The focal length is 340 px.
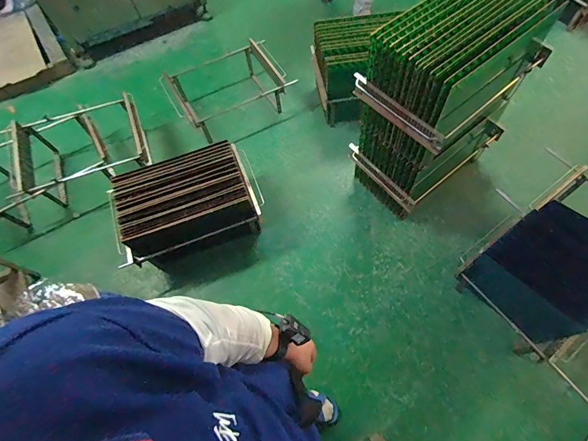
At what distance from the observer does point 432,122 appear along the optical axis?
1065 mm

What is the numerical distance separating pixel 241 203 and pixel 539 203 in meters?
1.26

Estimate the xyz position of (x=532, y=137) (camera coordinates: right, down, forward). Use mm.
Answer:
(1465, -511, 1939)

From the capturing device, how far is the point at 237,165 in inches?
59.14

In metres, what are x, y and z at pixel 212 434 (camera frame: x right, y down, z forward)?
(-0.057, 0.152, 0.247)

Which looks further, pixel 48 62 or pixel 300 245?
pixel 48 62

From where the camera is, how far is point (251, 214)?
1.47 meters

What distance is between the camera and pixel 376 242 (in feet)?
5.25

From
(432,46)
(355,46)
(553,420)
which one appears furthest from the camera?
(355,46)

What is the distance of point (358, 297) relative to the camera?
1.51 meters

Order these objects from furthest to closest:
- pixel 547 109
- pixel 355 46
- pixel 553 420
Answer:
1. pixel 547 109
2. pixel 355 46
3. pixel 553 420

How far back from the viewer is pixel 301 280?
61.07 inches

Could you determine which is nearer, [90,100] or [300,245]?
[300,245]

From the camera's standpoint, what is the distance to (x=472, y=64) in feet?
3.17

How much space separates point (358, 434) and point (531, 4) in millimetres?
1625

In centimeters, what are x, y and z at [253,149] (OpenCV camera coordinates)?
(-20.8, -37.5, 181.5)

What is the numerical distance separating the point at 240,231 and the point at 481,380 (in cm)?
124.7

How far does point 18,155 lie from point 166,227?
1084 millimetres

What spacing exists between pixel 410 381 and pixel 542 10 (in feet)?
4.60

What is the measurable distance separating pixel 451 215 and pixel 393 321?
635 millimetres

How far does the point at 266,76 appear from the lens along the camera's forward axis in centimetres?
216.5

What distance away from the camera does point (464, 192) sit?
1.68 metres

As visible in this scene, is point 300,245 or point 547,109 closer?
point 300,245
